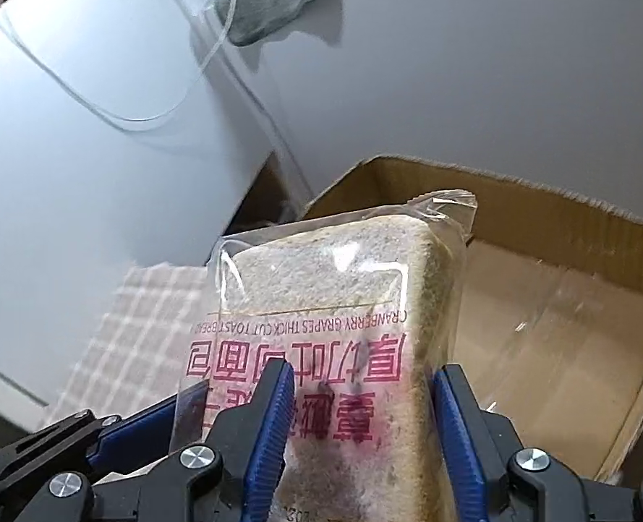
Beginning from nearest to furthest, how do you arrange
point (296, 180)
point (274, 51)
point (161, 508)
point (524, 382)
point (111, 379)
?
point (161, 508) → point (524, 382) → point (111, 379) → point (274, 51) → point (296, 180)

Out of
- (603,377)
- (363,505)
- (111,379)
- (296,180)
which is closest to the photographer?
(363,505)

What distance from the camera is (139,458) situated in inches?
5.50

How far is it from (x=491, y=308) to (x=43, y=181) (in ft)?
1.731

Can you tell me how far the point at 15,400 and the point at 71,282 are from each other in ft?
0.564

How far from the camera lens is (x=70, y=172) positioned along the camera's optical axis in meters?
0.517

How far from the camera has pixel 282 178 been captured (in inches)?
36.80

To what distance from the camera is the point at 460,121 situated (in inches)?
26.69

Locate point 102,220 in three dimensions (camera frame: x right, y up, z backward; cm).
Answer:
(-30.3, 5.5, -56.1)

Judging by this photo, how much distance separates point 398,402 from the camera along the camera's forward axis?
0.357ft

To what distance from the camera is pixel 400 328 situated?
117 millimetres

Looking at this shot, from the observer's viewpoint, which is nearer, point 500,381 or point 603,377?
point 603,377

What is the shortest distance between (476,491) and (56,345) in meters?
0.561

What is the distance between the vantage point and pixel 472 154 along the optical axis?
28.34 inches

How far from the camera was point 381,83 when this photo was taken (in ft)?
2.216

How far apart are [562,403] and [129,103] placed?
25.60 inches

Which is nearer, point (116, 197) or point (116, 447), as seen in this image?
point (116, 447)

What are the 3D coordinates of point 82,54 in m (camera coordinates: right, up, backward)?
(-0.343, 0.288, -0.517)

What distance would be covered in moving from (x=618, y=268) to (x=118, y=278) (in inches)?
22.85

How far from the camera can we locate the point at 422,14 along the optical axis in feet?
1.828

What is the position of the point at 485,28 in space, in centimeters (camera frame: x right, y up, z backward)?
(22.6, 33.0, -53.8)

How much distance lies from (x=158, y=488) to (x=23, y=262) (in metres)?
0.517

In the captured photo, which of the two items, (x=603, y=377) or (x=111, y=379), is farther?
(x=111, y=379)
